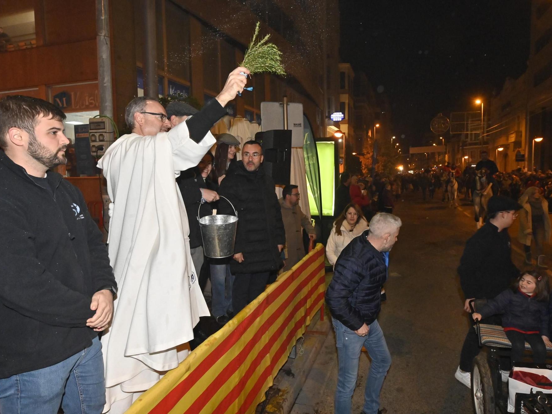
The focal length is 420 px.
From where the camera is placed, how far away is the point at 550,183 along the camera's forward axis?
20042 mm

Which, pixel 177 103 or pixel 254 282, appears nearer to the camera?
pixel 177 103

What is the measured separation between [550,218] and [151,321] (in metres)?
20.8

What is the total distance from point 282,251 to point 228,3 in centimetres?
1120

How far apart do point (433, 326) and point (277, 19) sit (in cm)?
1607

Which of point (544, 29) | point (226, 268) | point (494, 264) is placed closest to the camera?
point (494, 264)

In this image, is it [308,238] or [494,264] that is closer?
[494,264]

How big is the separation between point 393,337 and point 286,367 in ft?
6.35

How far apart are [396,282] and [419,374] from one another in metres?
4.04

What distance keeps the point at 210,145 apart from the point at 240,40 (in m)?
14.2

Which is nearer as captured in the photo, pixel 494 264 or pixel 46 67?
pixel 494 264

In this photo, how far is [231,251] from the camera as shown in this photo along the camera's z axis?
131 inches

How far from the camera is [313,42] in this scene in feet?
78.0

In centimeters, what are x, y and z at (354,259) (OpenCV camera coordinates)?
(65, 44, 343)

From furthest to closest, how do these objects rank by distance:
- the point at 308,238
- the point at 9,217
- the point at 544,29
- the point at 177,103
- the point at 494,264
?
the point at 544,29, the point at 308,238, the point at 494,264, the point at 177,103, the point at 9,217

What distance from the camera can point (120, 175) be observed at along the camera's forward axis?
259 centimetres

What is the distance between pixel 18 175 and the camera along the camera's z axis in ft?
6.41

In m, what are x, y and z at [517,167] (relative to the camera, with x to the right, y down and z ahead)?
(25.19, -4.12, 42.70)

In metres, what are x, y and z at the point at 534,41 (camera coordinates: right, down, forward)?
(24.99, -16.00, 39.52)

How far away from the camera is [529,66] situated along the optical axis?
40270 millimetres

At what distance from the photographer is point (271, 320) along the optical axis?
384 cm

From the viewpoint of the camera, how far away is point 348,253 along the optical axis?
354 centimetres

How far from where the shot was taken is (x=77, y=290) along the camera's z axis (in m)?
2.12
